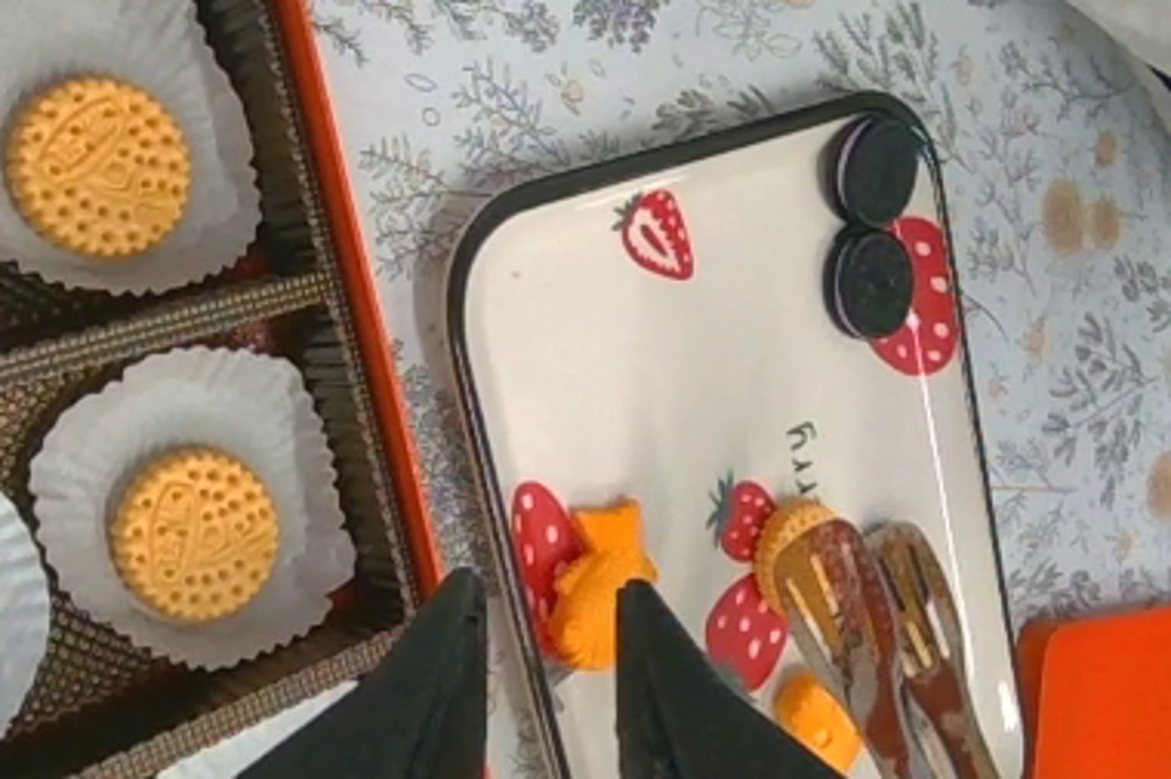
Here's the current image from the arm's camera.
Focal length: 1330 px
Please say whether the orange box near (1169,688) appears left or right of the round golden cookie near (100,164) in the photo.
Right
To reach the white strawberry tray near (670,386), which way would the round golden cookie need to slide across the image, right or left?
Right
Is the round golden cookie narrow enough to grasp if the fingers open to 30 mm?
No
If the orange box near (1169,688) were slid to the round golden cookie, which way would it move in the image, down or up?
Up
Which is it for the white strawberry tray near (670,386) to reach the orange box near (1169,688): farther from the camera, or closer to it?
Farther
For the round golden cookie to reach the white strawberry tray near (670,386), which vertical direction in the image does it need to move?
Down
What depth direction, closer to the camera or farther from it, takes the orange box near (1169,688) to the round golden cookie?
Closer
